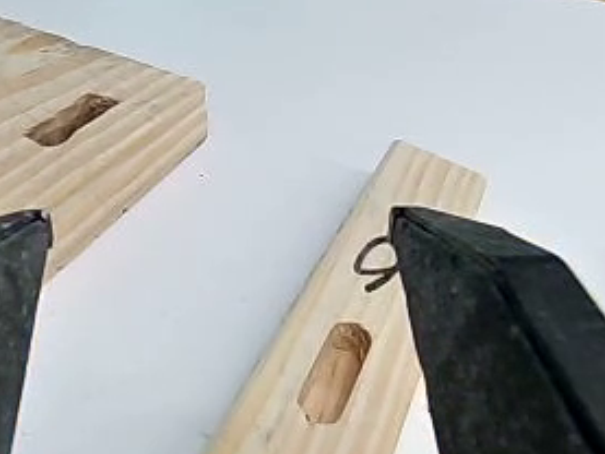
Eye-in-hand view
The depth at pixel 188,271 is 21.2 cm.
Measured from the camera, pixel 315,376 is 16.6 cm away.
Pixel 149,249 is at a depth of 21.7 cm.
In camera coordinates, pixel 337,365 has a depth of 17.0 cm.
Pixel 51,46 appears at a camera distance of 26.3 cm.
The estimated depth of pixel 420,289 from the camera is 9.8 cm.
The depth of pixel 407,289 is 10.4 cm.
